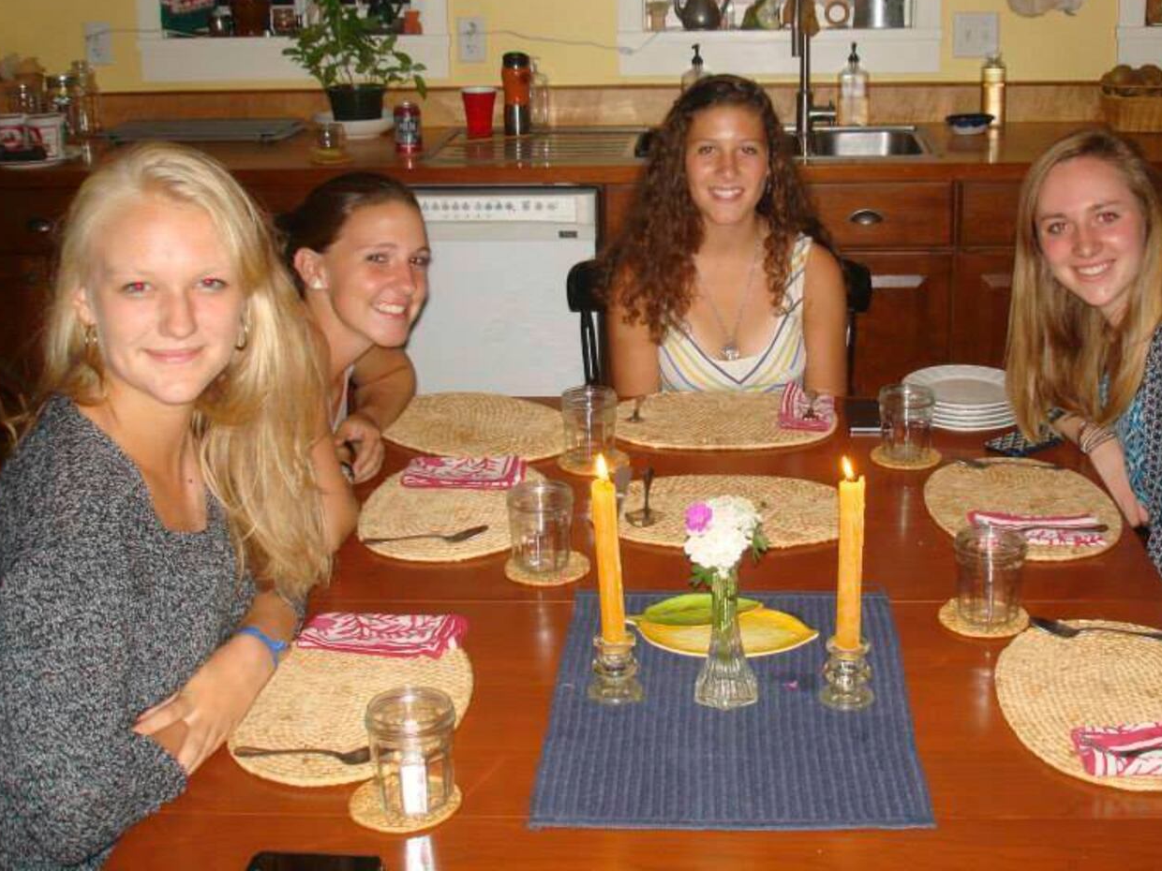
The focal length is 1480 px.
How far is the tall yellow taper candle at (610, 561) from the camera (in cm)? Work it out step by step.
Opposite edges: (601, 455), (613, 645)
Physical span ≈ 18.6 cm
Span in the image = √((613 - 601)² + (645 - 455)²) = 190 px
Depth = focal length · physical span / span in the image = 1480 · 18.6 / 190 = 144.9 cm
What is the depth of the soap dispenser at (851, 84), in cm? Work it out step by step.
Opposite edges: (853, 42), (852, 126)
Physical span ≈ 24.8 cm
Span in the image = √((853 - 852)² + (126 - 42)²) = 84 px
Depth = focal length · physical span / span in the image = 1480 · 24.8 / 84 = 437.0 cm
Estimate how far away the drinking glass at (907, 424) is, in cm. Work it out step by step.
Opposite edges: (907, 380), (907, 469)
Physical span ≈ 13.1 cm
Span in the image = 469 - 380 = 89 px
Depth = focal length · physical span / span in the image = 1480 · 13.1 / 89 = 217.8 cm
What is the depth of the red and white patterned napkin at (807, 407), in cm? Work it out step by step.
Opposite edges: (778, 411), (837, 411)
Physical span ≈ 9.2 cm
Span in the image = 837 - 778 = 59 px
Depth = focal length · physical span / span in the image = 1480 · 9.2 / 59 = 230.8 cm
